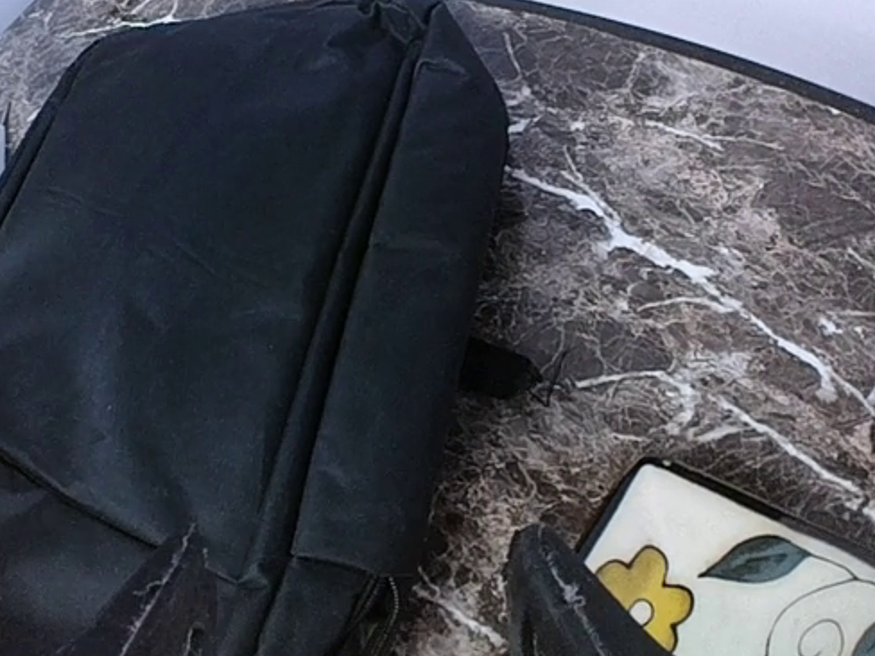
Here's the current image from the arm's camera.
Under 100 mm from my fingertips to the floral notebook at x=748, y=597?
=> no
